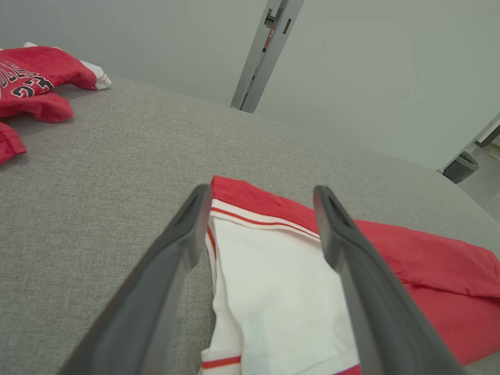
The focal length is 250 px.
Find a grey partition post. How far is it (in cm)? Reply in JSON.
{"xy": [260, 60], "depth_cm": 66.4}
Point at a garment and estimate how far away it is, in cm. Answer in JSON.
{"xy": [283, 327], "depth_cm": 16.8}
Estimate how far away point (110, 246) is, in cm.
17.5
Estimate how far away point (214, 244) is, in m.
0.200
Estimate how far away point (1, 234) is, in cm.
15.3
